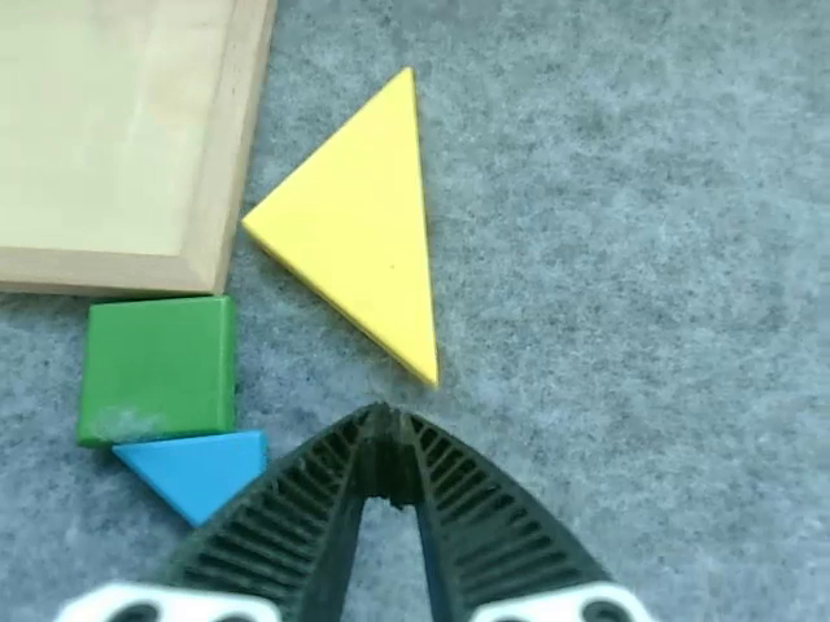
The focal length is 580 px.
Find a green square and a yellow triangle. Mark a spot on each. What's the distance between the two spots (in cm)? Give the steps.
Green square: at (160, 355), depth ≈ 14.3 cm
Yellow triangle: at (344, 226), depth ≈ 15.4 cm
Difference in the image plane ≈ 5.5 cm
Depth difference = 15.4 - 14.3 = 1.1 cm
Total distance = √(difference in the image plane² + depth difference²) = √(5.5² + 1.1²) = 5.6 cm
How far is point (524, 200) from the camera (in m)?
0.166
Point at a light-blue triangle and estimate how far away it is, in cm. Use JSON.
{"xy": [197, 472], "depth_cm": 13.5}
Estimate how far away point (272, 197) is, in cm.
15.6
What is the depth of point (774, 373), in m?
0.151
